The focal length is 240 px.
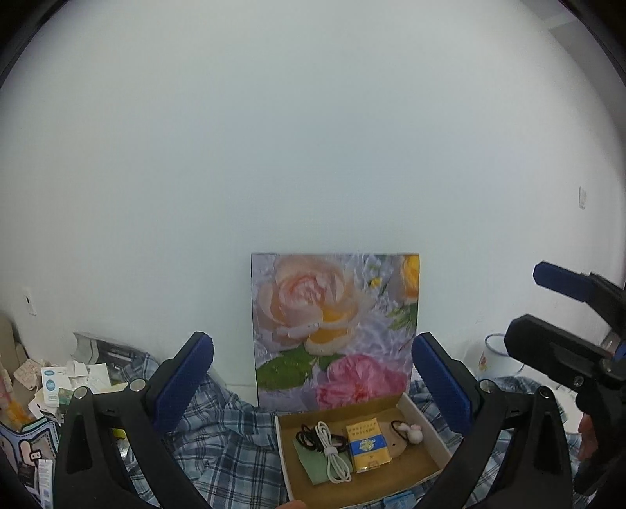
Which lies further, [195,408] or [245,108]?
[245,108]

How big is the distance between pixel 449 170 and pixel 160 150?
57.3cm

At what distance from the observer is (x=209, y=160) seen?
1.213 ft

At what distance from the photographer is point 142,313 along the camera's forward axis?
16.23 inches

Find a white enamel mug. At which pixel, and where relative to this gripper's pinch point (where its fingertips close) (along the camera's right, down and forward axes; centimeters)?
(497, 354), offset (41.5, 16.9, 25.7)

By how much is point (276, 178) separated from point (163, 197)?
218 mm

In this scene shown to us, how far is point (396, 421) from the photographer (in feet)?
1.11

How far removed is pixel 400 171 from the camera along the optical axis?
40.2cm

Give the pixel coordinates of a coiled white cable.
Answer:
[333,450]

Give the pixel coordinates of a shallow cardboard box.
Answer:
(425,457)

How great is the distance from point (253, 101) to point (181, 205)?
229mm

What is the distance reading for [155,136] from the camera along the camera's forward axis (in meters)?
0.34

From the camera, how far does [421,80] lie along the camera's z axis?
1.184ft

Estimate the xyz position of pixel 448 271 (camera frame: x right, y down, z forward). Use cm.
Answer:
(29.2, 1.8, 45.5)

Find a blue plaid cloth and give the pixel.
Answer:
(223, 446)

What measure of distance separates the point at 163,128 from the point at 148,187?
0.12m

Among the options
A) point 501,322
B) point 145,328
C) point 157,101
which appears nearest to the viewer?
point 157,101

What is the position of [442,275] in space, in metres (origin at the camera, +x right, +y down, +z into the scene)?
(0.276, 0.026, 0.455)

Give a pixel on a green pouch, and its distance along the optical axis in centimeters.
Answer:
[313,466], 26.4 centimeters

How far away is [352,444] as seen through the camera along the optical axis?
0.29 meters

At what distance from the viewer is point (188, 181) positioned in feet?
1.23

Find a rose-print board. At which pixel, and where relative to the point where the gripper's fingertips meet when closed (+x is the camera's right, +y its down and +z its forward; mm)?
[337, 329], offset (44, 80, 274)

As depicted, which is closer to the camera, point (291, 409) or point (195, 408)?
point (195, 408)
